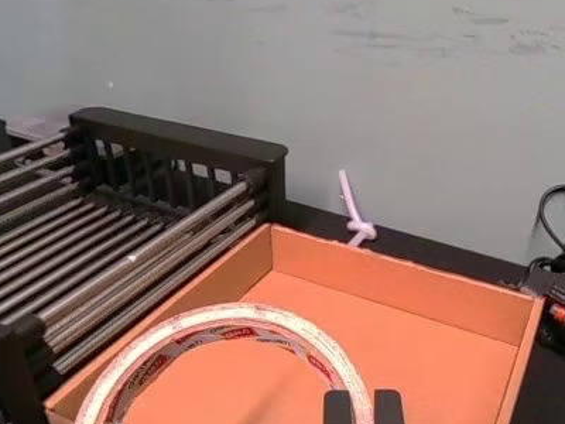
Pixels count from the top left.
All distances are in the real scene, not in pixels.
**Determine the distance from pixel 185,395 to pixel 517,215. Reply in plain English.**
It comes to 27.9 centimeters.

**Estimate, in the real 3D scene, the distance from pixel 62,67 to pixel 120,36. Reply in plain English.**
It comes to 11.3 centimeters.

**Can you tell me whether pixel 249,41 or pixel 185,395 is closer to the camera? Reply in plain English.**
Pixel 185,395 is the nearer one.

